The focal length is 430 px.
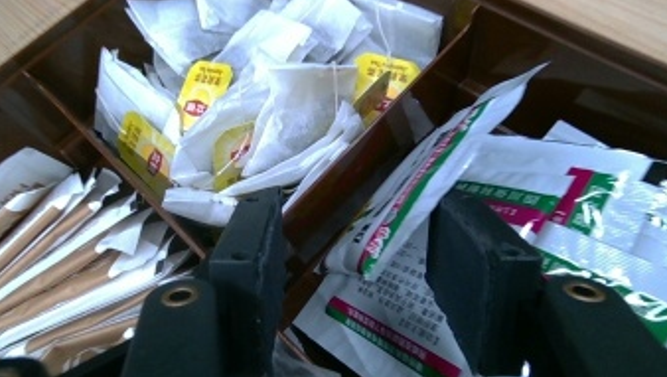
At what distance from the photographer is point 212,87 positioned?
6.35 inches

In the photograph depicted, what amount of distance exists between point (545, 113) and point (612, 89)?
1.04 inches

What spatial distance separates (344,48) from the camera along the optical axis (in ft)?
0.56

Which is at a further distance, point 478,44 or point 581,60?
point 478,44

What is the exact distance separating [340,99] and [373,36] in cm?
3.8

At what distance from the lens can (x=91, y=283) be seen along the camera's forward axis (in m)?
0.14

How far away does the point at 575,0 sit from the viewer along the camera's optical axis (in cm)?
21.7

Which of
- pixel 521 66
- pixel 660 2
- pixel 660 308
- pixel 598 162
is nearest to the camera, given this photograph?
pixel 660 308

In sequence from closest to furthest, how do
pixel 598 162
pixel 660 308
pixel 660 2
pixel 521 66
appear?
1. pixel 660 308
2. pixel 598 162
3. pixel 521 66
4. pixel 660 2

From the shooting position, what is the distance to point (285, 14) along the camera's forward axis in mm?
177

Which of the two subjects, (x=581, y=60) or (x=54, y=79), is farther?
(x=54, y=79)

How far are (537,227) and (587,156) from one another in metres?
0.03

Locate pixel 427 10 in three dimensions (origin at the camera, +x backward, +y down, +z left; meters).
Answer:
(-0.166, -0.068, -0.036)

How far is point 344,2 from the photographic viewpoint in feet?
0.55

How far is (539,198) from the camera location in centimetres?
13.0

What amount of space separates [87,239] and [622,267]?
16.5 centimetres

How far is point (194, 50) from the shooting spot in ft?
0.58

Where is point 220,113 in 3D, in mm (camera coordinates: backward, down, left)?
(-145, -26, 39)

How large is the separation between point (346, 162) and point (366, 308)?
0.152 feet

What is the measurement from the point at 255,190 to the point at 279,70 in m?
0.04

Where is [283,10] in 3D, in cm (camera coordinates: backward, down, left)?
(-18.2, -7.6, 2.1)

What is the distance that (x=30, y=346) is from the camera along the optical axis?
120mm

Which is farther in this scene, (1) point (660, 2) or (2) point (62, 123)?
(1) point (660, 2)
